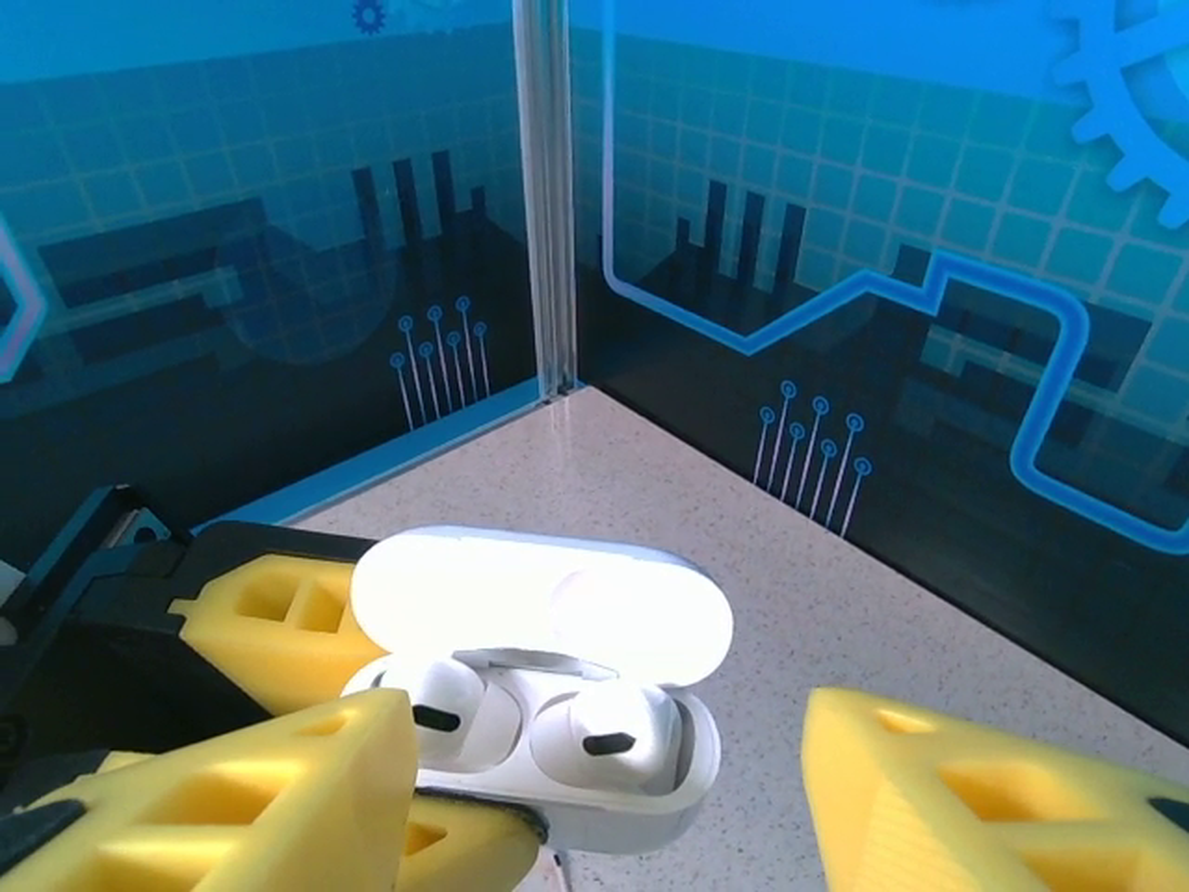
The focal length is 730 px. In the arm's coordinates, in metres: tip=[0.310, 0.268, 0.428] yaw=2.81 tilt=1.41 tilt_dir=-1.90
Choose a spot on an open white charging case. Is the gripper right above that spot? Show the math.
Open white charging case: at (539, 599)
Spot straight below the gripper: (606, 811)
Offset right in the image ≈ -0.011 m
Offset up in the image ≈ 0.023 m
Image right, in the arm's axes = (cos(yaw), sin(yaw)) = (cos(2.81), sin(2.81)) = (-0.946, 0.326)
Image up, in the arm's axes = (-sin(yaw), cos(yaw)) = (-0.326, -0.946)
Move = offset right × image right + offset up × image up = -0.011 × (-0.946, 0.326) + 0.023 × (-0.326, -0.946) = (0.003, -0.025) m
Target = tip + move = (0.310, 0.268) + (0.003, -0.025) = (0.313, 0.243) m
Distance to move = √(0.003² + (-0.025)²) = 0.025 m
Lined up (within 0.02 m)? 0.025 ≥ 0.02, so no
